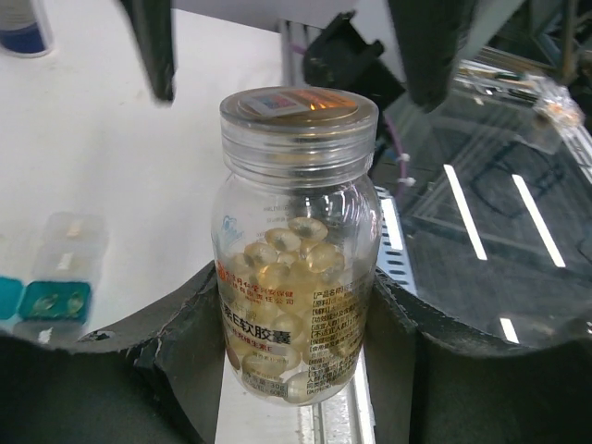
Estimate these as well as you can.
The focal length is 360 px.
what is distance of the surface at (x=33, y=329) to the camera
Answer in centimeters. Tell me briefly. In camera coordinates, the surface at (x=33, y=329) has a depth of 23.0 centimeters.
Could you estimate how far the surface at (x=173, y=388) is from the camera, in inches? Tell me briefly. The surface at (x=173, y=388) has a depth from the camera of 3.1 inches.
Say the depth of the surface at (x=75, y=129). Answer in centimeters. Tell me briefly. The surface at (x=75, y=129) sits 35.2 centimeters from the camera.
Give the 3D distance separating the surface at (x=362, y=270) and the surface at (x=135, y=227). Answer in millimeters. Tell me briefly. The real-world distance between the surface at (x=362, y=270) and the surface at (x=135, y=227) is approximately 262 millimeters.
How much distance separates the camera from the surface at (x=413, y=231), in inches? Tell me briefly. In this image, the depth of the surface at (x=413, y=231) is roughly 16.0 inches.
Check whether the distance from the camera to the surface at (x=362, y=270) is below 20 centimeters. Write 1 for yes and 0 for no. 1
